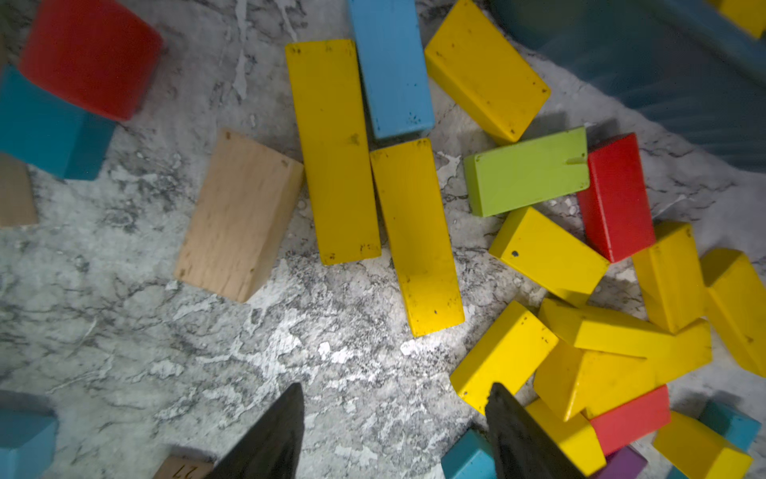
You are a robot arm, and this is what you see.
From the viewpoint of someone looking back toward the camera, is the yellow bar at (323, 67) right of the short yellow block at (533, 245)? yes
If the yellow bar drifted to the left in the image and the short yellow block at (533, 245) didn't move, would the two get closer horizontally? no
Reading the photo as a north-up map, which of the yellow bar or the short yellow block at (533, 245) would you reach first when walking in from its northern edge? the yellow bar
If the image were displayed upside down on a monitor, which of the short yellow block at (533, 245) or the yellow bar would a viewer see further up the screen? the short yellow block
